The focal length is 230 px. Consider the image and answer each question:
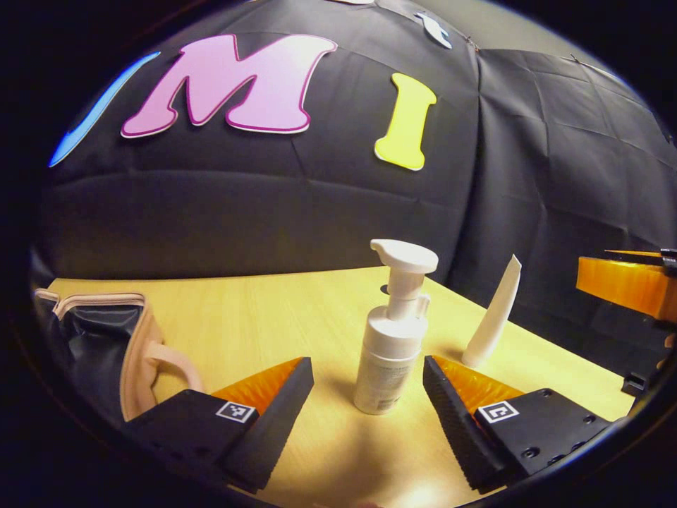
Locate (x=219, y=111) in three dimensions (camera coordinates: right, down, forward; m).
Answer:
(-0.216, -0.275, 0.272)

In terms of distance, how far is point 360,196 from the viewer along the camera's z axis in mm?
476

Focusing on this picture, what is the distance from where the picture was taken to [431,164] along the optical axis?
1.705 feet

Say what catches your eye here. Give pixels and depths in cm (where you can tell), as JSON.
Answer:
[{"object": "white tube", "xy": [496, 317], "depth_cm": 20.9}, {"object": "wooden table", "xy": [285, 310], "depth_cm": 36.2}, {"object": "suitcase", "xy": [101, 346]}, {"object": "white pump bottle", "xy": [393, 339], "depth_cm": 12.9}]

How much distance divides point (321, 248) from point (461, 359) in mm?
377

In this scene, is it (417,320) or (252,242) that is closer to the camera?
(417,320)

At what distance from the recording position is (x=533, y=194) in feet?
1.683

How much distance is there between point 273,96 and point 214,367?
1.565 ft

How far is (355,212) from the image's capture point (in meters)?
0.492

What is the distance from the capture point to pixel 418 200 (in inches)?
21.52

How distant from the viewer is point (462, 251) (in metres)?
0.686

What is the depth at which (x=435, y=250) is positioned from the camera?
650 millimetres

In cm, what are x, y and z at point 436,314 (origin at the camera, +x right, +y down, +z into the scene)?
(18.4, 13.2, 38.8)

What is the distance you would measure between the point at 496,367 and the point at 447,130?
663mm

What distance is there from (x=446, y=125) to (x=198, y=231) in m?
0.688

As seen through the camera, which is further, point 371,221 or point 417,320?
point 371,221

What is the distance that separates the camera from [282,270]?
1.617 feet

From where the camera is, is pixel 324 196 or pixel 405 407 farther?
pixel 324 196
